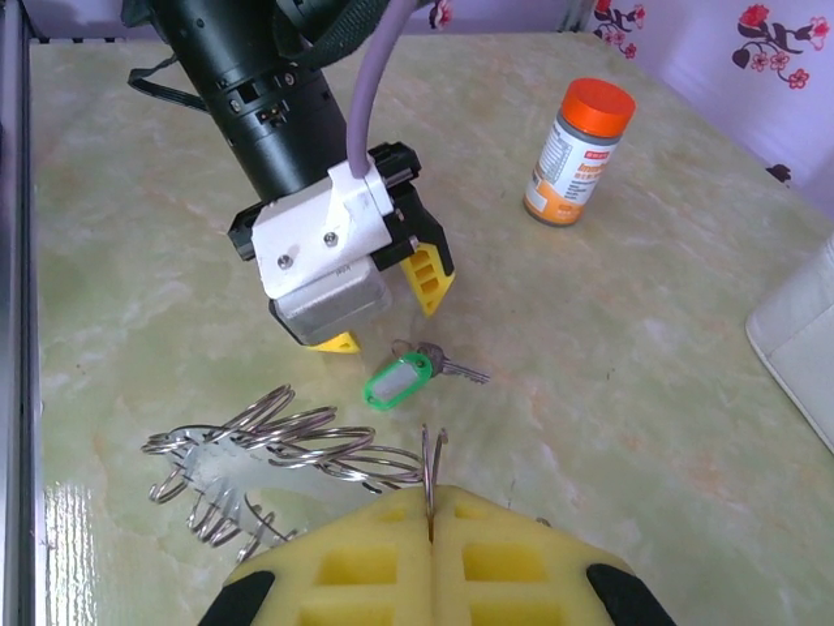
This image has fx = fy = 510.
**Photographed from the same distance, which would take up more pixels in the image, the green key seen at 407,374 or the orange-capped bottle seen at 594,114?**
the orange-capped bottle

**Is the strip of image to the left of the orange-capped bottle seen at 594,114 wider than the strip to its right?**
yes

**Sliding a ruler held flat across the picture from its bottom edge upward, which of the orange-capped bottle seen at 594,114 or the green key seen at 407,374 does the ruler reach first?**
the green key

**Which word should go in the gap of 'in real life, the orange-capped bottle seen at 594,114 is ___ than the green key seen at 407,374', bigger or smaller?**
bigger

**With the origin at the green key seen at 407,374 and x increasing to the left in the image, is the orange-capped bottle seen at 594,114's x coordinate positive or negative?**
negative

